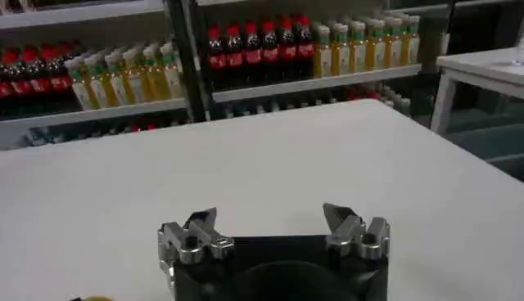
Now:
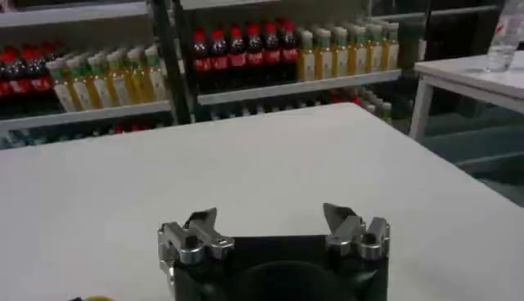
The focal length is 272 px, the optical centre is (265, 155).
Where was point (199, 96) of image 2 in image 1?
[214, 94]
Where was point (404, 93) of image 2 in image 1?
[423, 89]
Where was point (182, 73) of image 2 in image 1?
[198, 70]
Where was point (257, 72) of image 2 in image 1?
[272, 68]
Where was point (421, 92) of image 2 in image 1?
[443, 87]
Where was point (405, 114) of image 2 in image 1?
[426, 111]
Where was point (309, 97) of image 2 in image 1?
[325, 94]
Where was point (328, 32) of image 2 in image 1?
[345, 26]
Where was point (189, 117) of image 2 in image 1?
[204, 114]
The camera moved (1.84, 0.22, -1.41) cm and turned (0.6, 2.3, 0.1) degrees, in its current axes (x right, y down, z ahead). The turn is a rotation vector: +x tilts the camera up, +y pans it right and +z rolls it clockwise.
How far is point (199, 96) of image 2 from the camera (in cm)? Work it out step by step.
Match in image 1: (214, 94)
Lens distortion: small
Corrected for the turn = (214, 94) rotated by (-0.6, -2.3, -0.1) degrees = (203, 97)
Shift in x = 203 - 199 = 4 px, too small to triangulate
Depth by eye ≈ 108.9 cm
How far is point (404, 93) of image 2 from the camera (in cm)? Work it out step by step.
Match in image 1: (423, 89)
Lens distortion: small
Corrected for the turn = (423, 89) rotated by (-0.6, -2.3, -0.1) degrees = (408, 93)
Shift in x = 408 - 404 = 4 px, too small to triangulate
Depth by eye ≈ 118.8 cm
